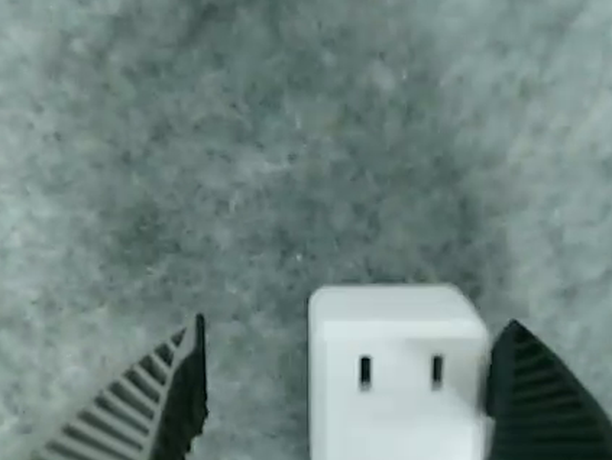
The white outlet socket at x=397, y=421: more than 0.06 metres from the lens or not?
Yes
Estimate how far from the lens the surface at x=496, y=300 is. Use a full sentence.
Relative to the camera, the surface at x=496, y=300 sits at a depth of 0.123 metres.
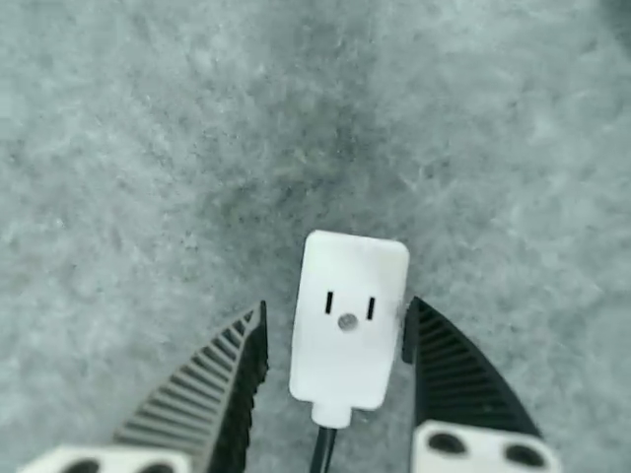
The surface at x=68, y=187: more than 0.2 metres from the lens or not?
No
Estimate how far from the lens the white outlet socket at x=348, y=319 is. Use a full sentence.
Relative to the camera, the white outlet socket at x=348, y=319 sits at a depth of 0.125 metres.
